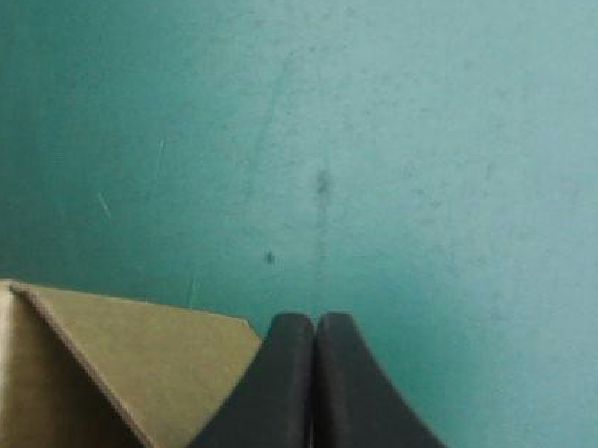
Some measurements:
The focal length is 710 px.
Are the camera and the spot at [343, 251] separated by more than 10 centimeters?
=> yes
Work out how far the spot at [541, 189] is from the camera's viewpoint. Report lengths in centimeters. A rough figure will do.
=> 28 centimeters
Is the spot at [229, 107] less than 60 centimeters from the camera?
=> yes
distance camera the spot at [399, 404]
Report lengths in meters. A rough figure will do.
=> 0.09 meters
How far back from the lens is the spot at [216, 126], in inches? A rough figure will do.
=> 12 inches
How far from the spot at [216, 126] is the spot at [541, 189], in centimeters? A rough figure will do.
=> 14 centimeters
